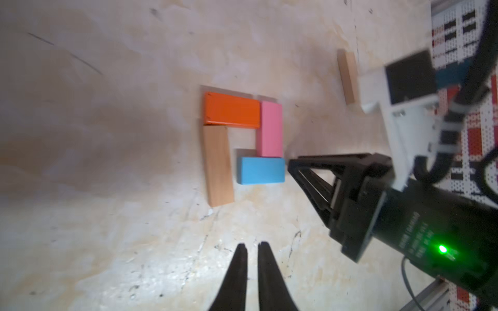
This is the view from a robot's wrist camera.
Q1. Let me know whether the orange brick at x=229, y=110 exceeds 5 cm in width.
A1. No

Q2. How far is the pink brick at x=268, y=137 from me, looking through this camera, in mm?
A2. 202 mm

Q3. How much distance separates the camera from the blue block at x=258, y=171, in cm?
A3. 19.4 cm

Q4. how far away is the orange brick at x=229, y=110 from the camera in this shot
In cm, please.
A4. 17.9 cm

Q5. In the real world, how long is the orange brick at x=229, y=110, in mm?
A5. 61 mm

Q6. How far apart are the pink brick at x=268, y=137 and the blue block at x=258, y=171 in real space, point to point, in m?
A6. 0.038 m

